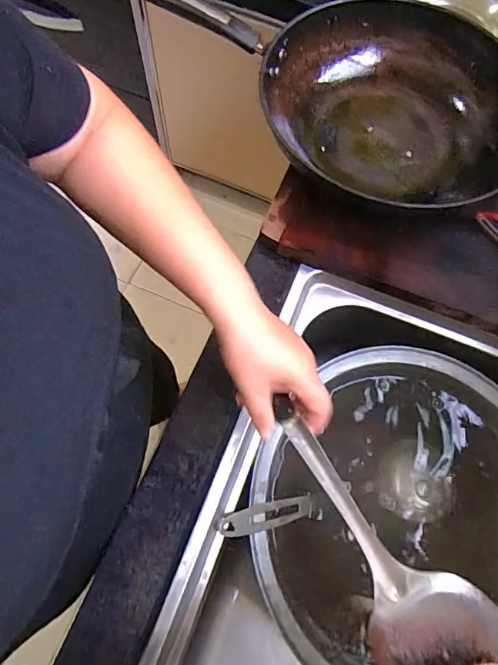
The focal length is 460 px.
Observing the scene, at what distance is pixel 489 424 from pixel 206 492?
363 millimetres

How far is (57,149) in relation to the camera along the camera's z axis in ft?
1.08

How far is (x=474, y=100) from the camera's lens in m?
0.59

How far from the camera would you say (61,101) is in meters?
0.31

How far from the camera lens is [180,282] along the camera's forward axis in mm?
377

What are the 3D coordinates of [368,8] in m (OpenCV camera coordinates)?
(0.169, -0.458, 0.575)

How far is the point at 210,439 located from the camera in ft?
1.65

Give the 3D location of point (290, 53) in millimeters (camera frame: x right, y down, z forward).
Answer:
(57, -385, 574)

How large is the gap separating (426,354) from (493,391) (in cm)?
9.2

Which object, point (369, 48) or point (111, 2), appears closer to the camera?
point (369, 48)

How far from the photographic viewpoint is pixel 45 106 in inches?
12.15

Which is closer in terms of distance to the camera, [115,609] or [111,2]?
[115,609]

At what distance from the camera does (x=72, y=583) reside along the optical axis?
44.0 centimetres

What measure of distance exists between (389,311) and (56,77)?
0.44 meters

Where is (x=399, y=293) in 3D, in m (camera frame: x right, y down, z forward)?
(0.185, -0.051, 0.551)

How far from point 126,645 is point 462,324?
0.47 m

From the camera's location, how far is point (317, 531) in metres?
0.48

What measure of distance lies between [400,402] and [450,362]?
0.268ft

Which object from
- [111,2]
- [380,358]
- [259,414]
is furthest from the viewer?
[111,2]

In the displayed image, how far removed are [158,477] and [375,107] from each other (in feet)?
1.82

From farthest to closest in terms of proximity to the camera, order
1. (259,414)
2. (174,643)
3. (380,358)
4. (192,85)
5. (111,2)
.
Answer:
(192,85), (111,2), (380,358), (174,643), (259,414)

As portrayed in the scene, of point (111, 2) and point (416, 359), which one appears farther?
point (111, 2)

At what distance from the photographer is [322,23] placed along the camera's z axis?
583 mm
